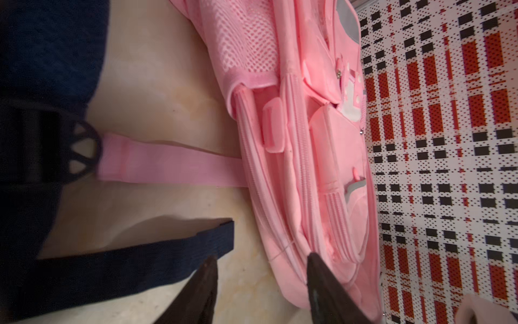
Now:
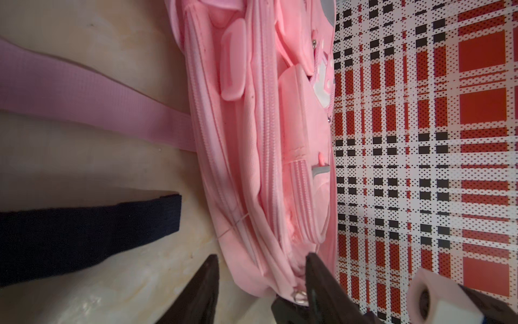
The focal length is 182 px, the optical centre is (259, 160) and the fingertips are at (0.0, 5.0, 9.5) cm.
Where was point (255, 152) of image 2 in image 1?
[296, 192]
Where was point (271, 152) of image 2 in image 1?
[308, 191]
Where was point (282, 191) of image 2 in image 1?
[320, 219]
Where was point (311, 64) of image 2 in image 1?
[338, 94]
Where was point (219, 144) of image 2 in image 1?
[267, 187]
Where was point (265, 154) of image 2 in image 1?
[304, 193]
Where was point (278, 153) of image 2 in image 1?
[314, 190]
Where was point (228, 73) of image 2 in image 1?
[270, 136]
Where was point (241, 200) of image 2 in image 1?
[287, 230]
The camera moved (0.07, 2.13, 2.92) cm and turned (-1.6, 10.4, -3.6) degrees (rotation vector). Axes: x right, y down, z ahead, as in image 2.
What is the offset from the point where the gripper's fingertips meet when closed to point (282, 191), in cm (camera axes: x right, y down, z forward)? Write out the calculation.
Same point in image 1: (320, 219)
Lens distortion: small, but non-square pixels can throw off triangulation
Estimated depth ≈ 11.6 cm
Right of the camera ≈ 1.4 cm
Down from the camera ≈ 1.8 cm
Offset = (right, down, depth) - fingertips = (1.4, 1.8, 11.6) - (0.0, 5.0, 9.5) = (1.4, -3.2, 2.1) cm
Would closing now pinch that exact spot? no
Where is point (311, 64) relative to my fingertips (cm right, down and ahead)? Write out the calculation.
Same point in image 1: (338, 94)
Lens distortion: small
Without the rotation = (338, 94) rotated by (1.6, -10.4, 3.6) degrees = (306, 96)
Disparity in y = 96 - 64 = 32 px
Pixels from centre = 96 - 160 = -64 px
Depth = (focal length * move down - pixels from centre * move ahead) / disparity = (182 * 2.13 - (-64) * 2.92) / 32 = (387.66 - (-186.88)) / 32 = 574.54 / 32 = 18.0 cm
Right of the camera ≈ 5.2 cm
Down from the camera ≈ -8.9 cm
Offset = (right, down, depth) - fingertips = (5.2, -8.9, 18.0) - (0.0, 5.0, 9.5) = (5.2, -13.9, 8.5) cm
Would closing now pinch that exact spot? no
